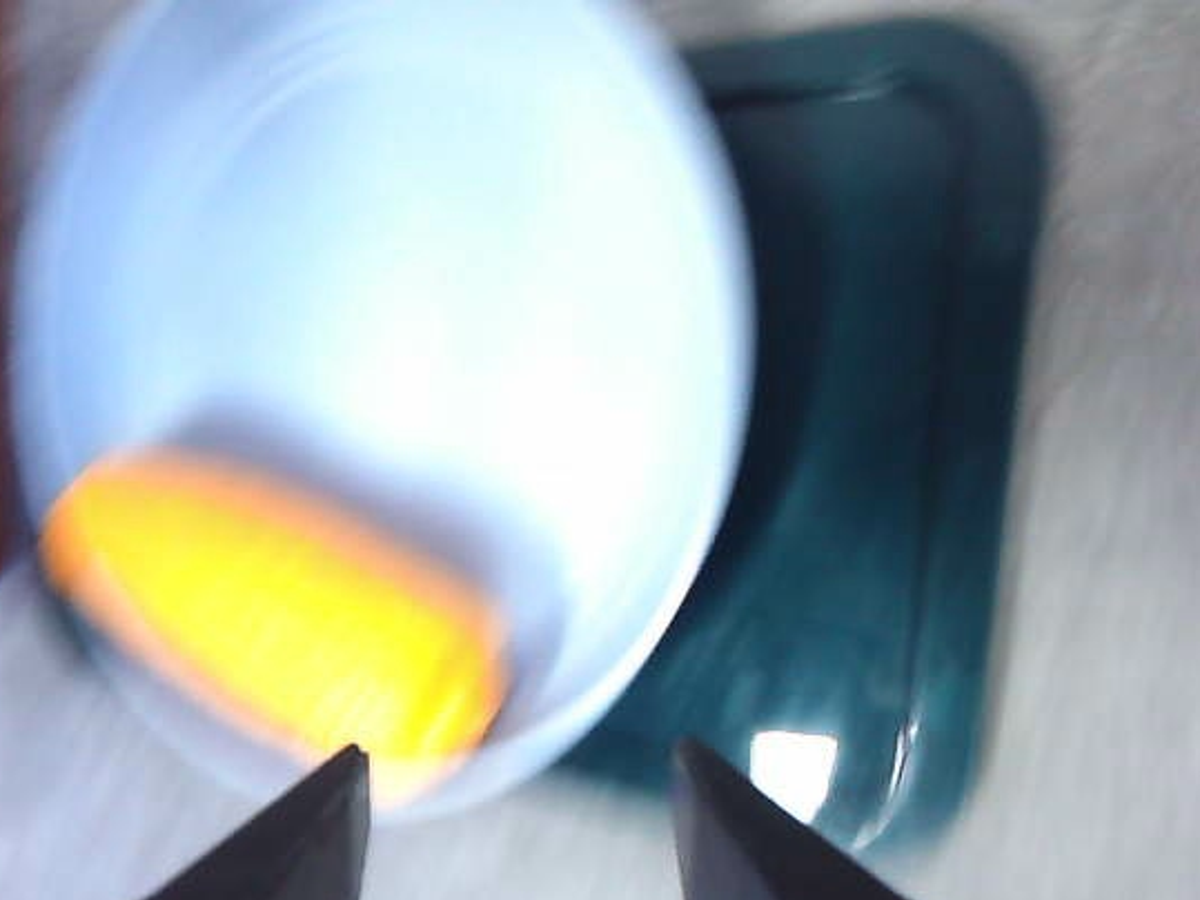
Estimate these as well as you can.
What's the corn @ (279, 611)'s width, in inches? Leave out the unit. Answer: 2.3
What depth would a depth sensor at the camera report for the corn @ (279, 611), in inches? Leave out the unit. Answer: 8.7
